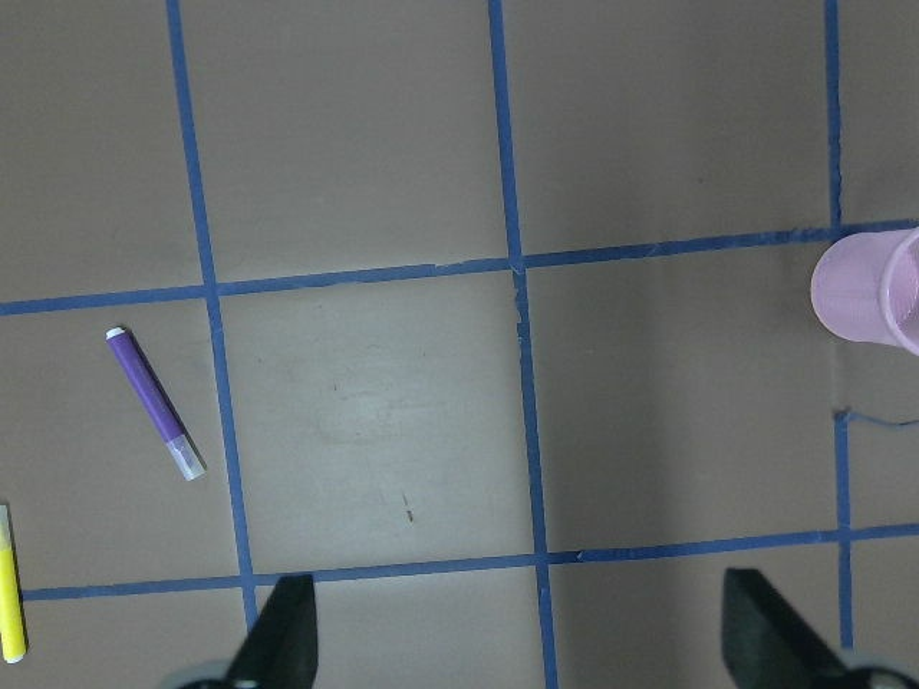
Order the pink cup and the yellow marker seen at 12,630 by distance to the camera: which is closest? The pink cup.
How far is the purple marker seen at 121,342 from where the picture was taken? 52.2 cm.
